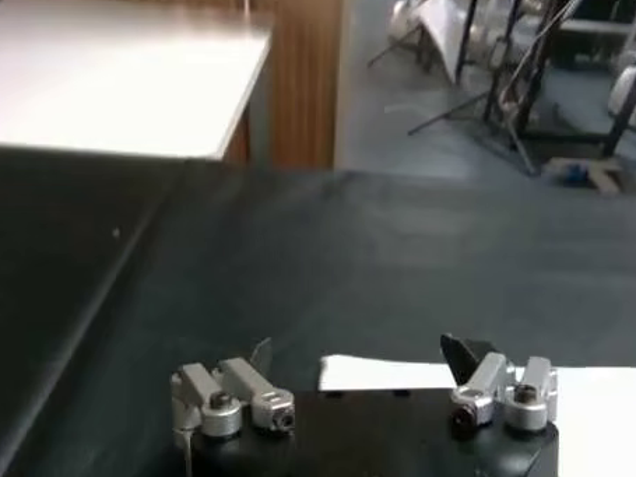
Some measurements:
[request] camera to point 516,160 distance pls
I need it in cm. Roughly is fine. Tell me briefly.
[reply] Looks like 214 centimeters.
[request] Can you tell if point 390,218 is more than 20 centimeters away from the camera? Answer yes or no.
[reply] yes
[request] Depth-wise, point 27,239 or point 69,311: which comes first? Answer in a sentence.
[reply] Point 69,311 is nearer.
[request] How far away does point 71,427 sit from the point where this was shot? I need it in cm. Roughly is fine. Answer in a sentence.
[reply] It's roughly 23 centimeters from the lens.
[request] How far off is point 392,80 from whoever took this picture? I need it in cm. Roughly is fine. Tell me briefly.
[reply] Approximately 292 centimeters.
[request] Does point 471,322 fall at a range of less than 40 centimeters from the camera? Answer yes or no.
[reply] yes
